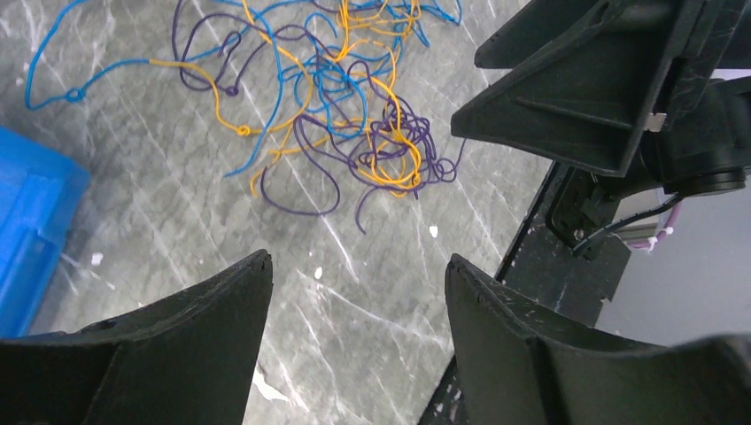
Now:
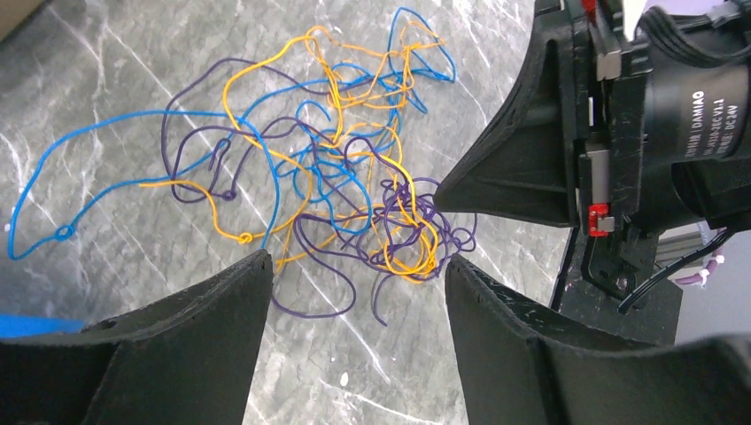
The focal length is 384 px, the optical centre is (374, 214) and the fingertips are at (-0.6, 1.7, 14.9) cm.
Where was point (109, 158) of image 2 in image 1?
[121, 34]
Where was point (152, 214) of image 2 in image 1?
[158, 95]
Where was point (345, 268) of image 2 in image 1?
[333, 175]
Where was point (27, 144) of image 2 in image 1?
[41, 5]
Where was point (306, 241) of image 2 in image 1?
[303, 136]
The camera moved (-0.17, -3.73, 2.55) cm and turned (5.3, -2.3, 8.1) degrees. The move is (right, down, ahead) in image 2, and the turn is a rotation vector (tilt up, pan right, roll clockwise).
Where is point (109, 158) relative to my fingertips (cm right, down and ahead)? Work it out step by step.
Match in image 1: (121, 34)
Lens distortion: small
With the camera's turn undone = (121, 34) rotated by (-5.3, 2.3, -8.1) degrees = (131, 113)
Disparity in y = 113 - 158 = -45 px
Pixels from centre = 113 - 214 = -101 px
Depth = (focal length * move down - pixels from centre * move ahead) / disparity = (384 * (-3.73) - (-101) * 2.55) / (-45) = (-1432.32 - (-257.55)) / (-45) = -1174.77 / (-45) = 26.1 cm
Right of the camera ≈ -18.3 cm
Down from the camera ≈ -3.9 cm
Offset = (right, down, depth) - fingertips = (-18.3, -3.9, 26.1) - (-0.6, 1.7, 14.9) = (-17.7, -5.6, 11.2) cm
Between the fingers? no
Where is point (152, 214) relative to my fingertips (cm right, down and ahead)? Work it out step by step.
Match in image 1: (158, 95)
Lens distortion: small
With the camera's turn undone = (158, 95) rotated by (-5.3, 2.3, -8.1) degrees = (170, 164)
Disparity in y = 164 - 214 = -50 px
Pixels from centre = 164 - 214 = -50 px
Depth = (focal length * move down - pixels from centre * move ahead) / disparity = (384 * (-3.73) - (-50) * 2.55) / (-50) = (-1432.32 - (-127.5)) / (-50) = -1304.82 / (-50) = 26.1 cm
Right of the camera ≈ -15.3 cm
Down from the camera ≈ 0.0 cm
Offset = (right, down, depth) - fingertips = (-15.3, 0.0, 26.1) - (-0.6, 1.7, 14.9) = (-14.7, -1.7, 11.2) cm
Between the fingers? no
